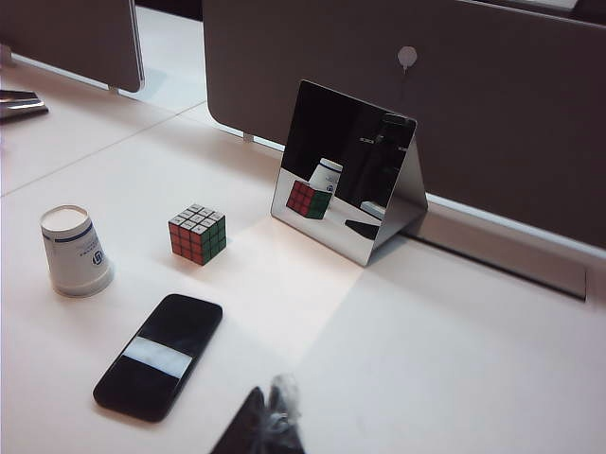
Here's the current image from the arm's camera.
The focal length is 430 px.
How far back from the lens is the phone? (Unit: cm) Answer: The phone sits about 48.6 cm away.
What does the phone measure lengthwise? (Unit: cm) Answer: Somewhere around 15.7 cm.
